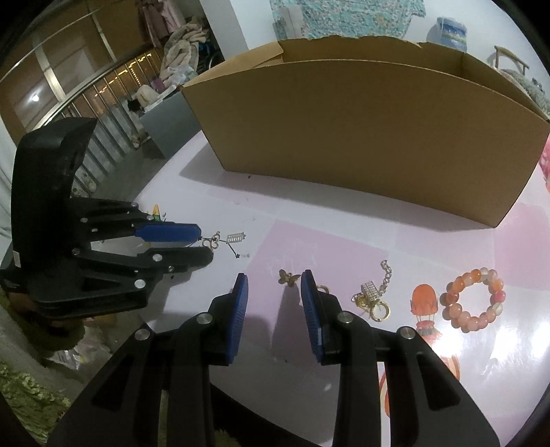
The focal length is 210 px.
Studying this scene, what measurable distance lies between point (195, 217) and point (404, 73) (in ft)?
0.672

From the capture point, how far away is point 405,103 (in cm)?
8.2

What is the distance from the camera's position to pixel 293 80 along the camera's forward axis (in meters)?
0.103

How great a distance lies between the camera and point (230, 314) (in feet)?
0.283

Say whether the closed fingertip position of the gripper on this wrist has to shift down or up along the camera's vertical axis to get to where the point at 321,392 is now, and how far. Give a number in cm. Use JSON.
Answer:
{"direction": "down", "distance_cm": 5.8}

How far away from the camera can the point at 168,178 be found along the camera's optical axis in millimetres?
264

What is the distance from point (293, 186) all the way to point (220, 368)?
0.157m

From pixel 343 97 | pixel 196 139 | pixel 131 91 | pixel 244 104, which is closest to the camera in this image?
pixel 343 97

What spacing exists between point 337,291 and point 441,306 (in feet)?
0.241

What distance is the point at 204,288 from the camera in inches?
5.97

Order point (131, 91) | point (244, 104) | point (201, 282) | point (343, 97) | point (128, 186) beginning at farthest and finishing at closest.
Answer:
point (131, 91) > point (128, 186) > point (201, 282) > point (244, 104) > point (343, 97)

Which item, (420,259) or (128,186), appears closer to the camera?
(420,259)

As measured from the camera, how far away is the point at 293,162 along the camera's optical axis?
17.0 cm

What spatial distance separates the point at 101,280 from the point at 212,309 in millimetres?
78

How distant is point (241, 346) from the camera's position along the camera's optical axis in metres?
0.120

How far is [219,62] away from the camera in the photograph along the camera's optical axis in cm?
144.8

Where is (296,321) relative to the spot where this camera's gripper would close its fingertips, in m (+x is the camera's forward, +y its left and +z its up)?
(-0.008, -0.013, -0.022)

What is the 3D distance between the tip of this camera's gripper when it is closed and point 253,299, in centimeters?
2.1

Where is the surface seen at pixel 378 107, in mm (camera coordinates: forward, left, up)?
(94, -59, 67)

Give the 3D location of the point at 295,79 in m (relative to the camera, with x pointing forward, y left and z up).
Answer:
(0.102, -0.013, 0.086)

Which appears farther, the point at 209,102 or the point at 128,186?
the point at 128,186

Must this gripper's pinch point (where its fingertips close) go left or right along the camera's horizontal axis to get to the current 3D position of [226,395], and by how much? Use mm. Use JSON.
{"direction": "left", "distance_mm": 31}

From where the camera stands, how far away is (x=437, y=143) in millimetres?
89

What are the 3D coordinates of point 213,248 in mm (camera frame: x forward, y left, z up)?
(171, 49, -19)

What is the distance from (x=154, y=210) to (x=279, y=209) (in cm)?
16.1

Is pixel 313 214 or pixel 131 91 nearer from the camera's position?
pixel 313 214

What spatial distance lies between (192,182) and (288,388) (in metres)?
0.230
